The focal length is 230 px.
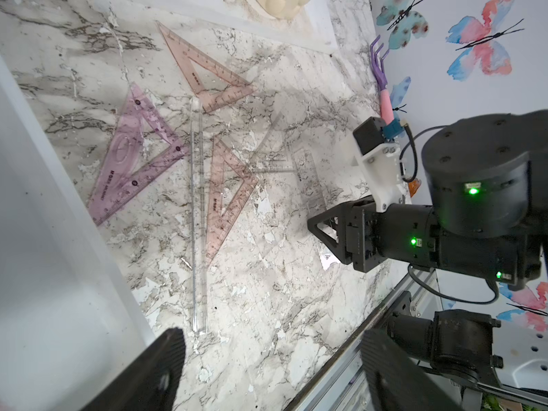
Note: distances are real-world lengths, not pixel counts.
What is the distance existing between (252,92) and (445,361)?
1.410 feet

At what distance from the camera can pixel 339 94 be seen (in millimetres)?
433

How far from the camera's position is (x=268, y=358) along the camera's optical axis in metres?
0.255

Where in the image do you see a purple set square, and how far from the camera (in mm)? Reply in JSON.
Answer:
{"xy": [140, 156], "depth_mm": 201}

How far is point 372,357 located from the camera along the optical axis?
86 mm

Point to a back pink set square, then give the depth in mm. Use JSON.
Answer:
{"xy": [206, 71], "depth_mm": 255}

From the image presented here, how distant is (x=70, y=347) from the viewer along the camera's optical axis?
0.154 meters

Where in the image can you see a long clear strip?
(197, 213)

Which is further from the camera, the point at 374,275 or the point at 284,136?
the point at 374,275

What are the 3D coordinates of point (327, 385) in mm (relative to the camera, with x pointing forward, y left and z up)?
(302, -71, -224)

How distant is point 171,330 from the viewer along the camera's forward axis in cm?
8.7

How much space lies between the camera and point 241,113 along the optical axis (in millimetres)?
278

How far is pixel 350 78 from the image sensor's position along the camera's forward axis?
469mm

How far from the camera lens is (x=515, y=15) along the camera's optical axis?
46.5cm

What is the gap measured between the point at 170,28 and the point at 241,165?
14.5 cm

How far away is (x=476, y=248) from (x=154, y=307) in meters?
0.249

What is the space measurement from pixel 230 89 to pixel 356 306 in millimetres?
353

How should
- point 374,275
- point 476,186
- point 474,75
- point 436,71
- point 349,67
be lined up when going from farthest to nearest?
point 436,71
point 474,75
point 349,67
point 374,275
point 476,186

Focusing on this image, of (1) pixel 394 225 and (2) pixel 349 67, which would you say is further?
(2) pixel 349 67

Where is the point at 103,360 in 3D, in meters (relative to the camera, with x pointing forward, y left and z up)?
(0.165, 0.124, -0.106)
